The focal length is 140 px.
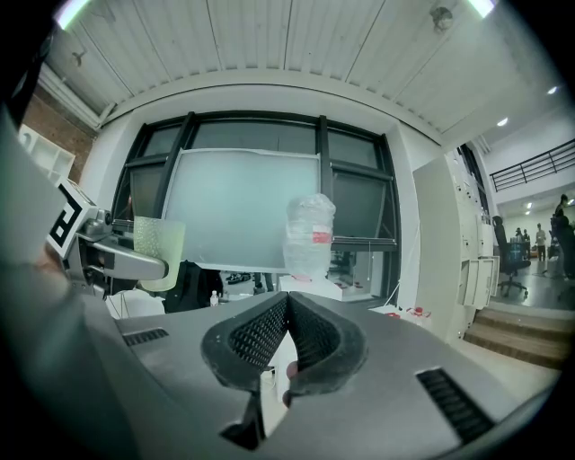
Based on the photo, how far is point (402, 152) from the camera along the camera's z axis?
48.70 inches

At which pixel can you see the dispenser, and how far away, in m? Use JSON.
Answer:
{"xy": [312, 287], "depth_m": 0.628}

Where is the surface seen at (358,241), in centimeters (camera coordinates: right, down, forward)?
(70.5, 16.2, 126.7)

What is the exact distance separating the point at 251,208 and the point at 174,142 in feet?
4.270

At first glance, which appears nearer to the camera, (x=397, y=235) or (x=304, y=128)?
(x=397, y=235)

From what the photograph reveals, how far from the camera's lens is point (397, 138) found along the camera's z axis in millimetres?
1280

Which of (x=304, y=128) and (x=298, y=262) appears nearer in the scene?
(x=298, y=262)

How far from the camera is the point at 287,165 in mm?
1378

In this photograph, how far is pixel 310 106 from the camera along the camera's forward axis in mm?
1308

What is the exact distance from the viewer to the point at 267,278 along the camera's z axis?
4.213 ft

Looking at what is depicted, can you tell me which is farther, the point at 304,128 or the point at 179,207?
the point at 304,128

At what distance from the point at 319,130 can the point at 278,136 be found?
512mm

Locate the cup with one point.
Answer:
(159, 254)

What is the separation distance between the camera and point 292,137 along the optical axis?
151.2cm

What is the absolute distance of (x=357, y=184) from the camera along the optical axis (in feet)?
4.884

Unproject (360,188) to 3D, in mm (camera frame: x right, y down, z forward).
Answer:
(868, -445, 1491)

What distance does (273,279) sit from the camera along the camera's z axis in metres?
1.284

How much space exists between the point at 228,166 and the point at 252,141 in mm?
451

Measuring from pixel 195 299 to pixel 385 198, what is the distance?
227.2cm
